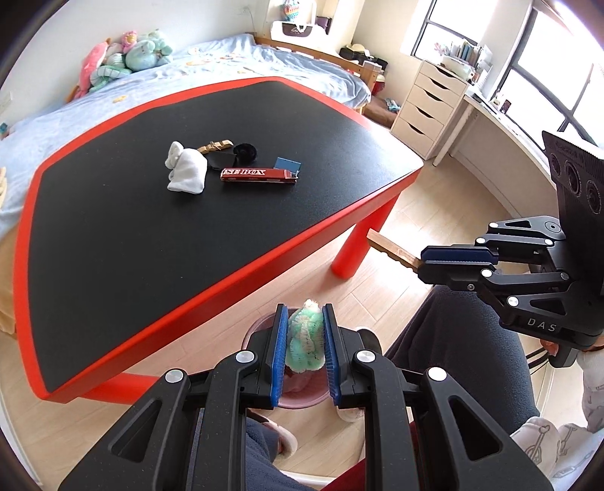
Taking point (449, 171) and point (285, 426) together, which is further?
point (449, 171)

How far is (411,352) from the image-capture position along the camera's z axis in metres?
0.287

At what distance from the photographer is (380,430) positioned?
46mm

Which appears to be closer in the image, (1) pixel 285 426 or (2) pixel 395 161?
(2) pixel 395 161

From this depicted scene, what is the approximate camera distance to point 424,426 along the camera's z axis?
52 millimetres

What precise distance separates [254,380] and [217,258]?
0.515 ft

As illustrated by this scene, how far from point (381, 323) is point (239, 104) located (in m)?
0.731

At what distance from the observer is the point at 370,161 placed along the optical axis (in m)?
0.347

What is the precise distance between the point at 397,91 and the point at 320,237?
226.9cm

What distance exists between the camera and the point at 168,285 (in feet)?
0.605

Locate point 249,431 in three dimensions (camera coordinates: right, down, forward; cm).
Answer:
(-6.7, 21.1, 21.6)

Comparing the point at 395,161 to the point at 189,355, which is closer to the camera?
the point at 395,161

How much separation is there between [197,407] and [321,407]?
613 millimetres

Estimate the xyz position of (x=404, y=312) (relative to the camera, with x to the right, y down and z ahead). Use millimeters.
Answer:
(352, 200, 751)

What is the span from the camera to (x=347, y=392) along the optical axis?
6.6 centimetres

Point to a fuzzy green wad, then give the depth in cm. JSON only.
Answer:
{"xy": [305, 346], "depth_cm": 10.6}

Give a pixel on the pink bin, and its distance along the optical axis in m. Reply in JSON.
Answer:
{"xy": [302, 385], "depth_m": 0.537}

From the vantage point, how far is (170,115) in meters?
0.338

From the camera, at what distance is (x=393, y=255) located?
0.153 meters
